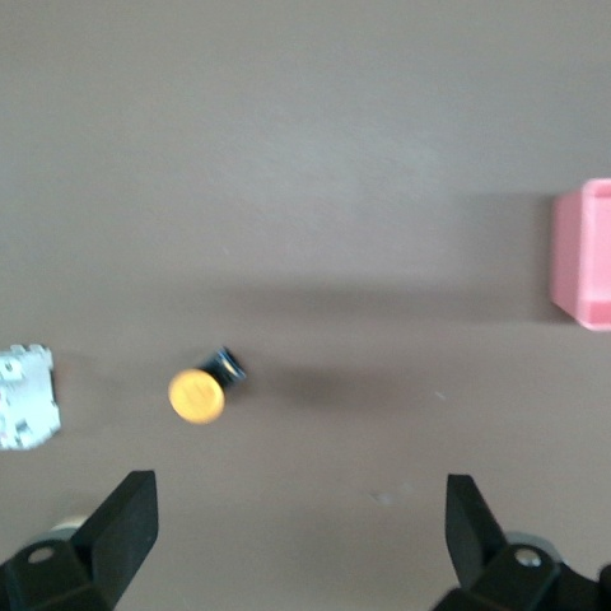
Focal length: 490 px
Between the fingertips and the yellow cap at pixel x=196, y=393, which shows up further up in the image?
The yellow cap at pixel x=196, y=393.
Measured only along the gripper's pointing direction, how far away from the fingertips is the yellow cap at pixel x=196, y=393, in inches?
7.8 inches.
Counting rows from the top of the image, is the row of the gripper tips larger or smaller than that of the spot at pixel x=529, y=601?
Smaller.
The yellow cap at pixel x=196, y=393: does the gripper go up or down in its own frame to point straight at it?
Down.
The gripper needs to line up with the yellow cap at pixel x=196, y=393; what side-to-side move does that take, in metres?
0.092 metres left.
